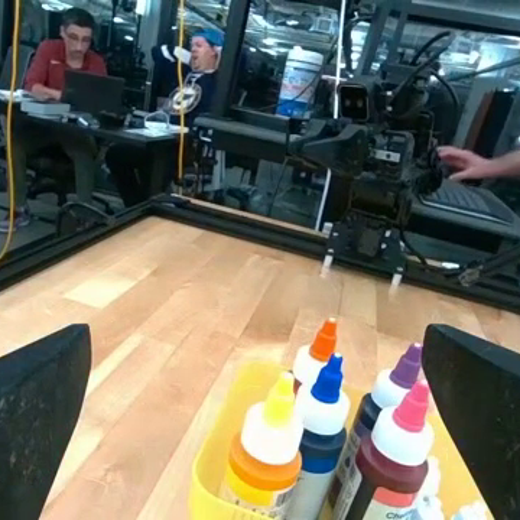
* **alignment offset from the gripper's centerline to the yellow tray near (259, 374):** right by 0.7 inches; down by 5.0 inches
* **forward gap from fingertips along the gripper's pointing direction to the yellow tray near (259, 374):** 7.2 inches
